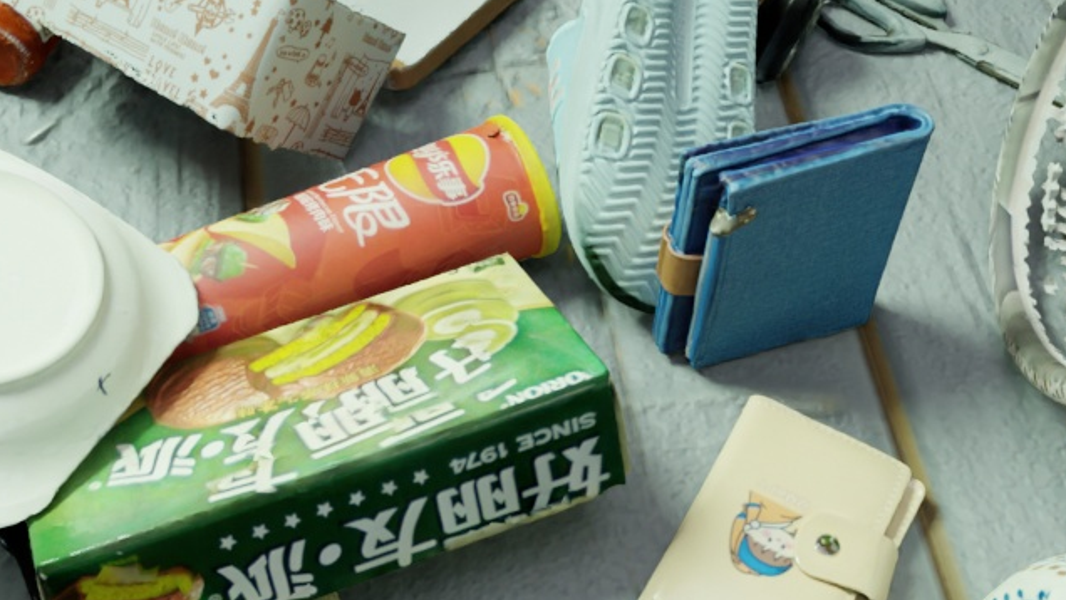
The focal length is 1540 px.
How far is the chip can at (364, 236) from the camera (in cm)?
72.1
